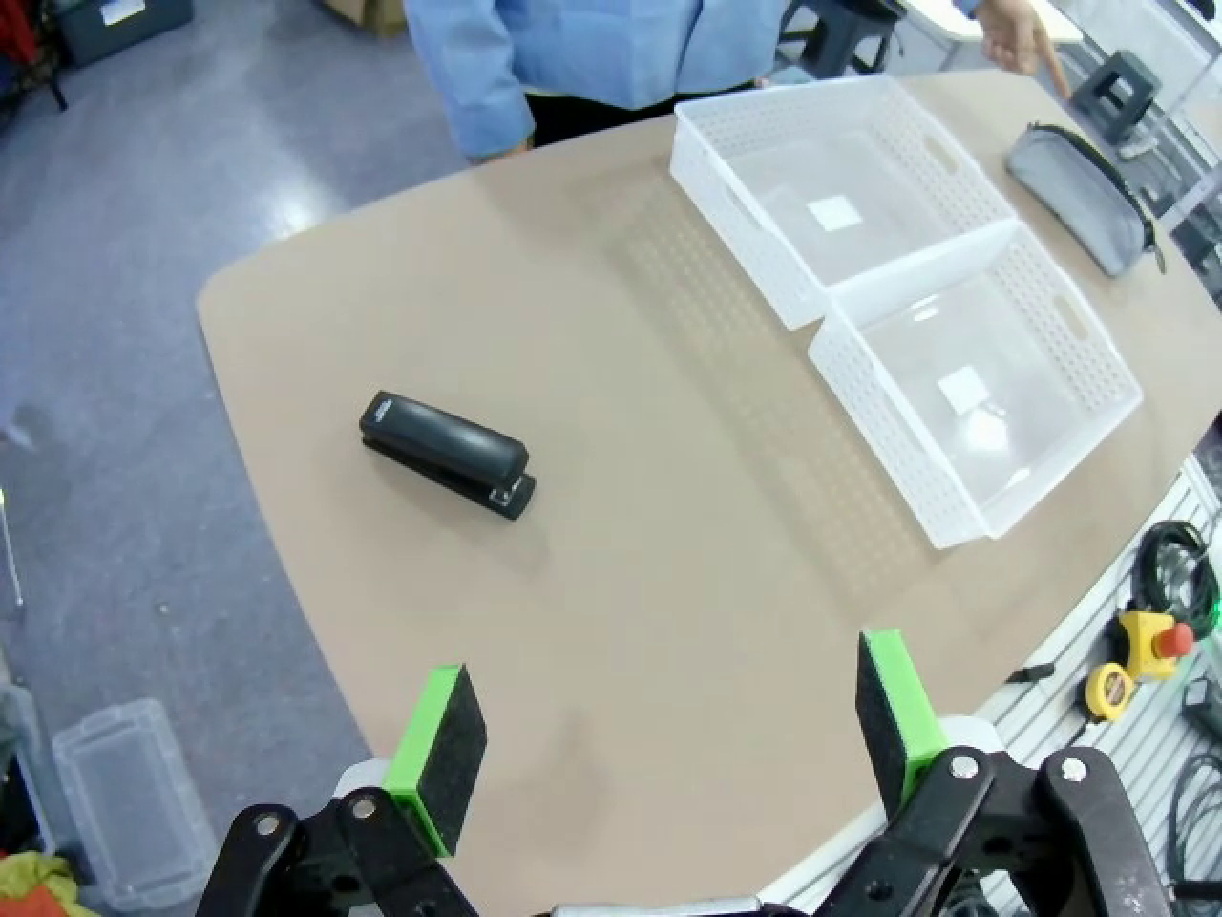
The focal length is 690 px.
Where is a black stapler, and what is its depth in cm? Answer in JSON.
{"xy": [472, 459], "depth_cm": 40.6}
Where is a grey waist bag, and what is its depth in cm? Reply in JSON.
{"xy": [1062, 170], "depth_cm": 68.0}
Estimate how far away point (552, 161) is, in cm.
57.8
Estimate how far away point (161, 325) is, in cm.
143.7
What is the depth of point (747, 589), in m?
0.467
